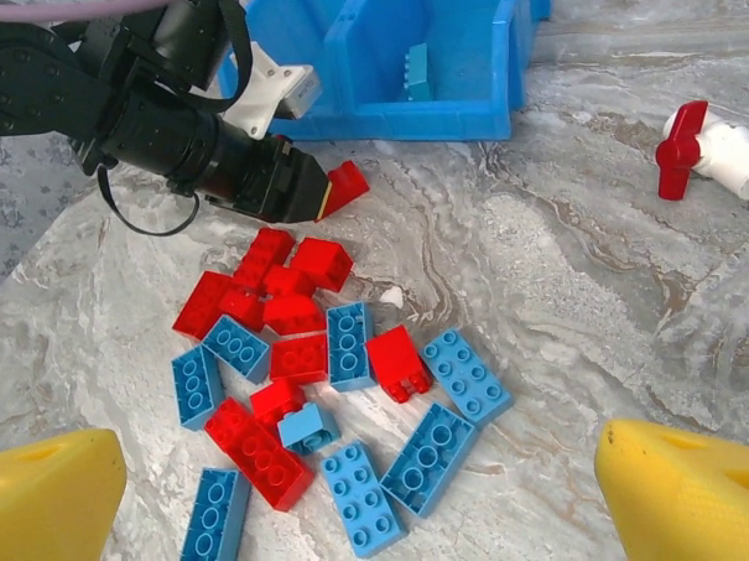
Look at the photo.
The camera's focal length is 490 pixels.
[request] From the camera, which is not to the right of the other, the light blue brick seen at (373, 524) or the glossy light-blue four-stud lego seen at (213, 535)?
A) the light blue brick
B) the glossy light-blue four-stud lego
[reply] B) the glossy light-blue four-stud lego
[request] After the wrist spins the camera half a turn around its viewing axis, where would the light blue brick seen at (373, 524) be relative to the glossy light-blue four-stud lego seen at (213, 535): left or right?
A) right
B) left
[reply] B) left
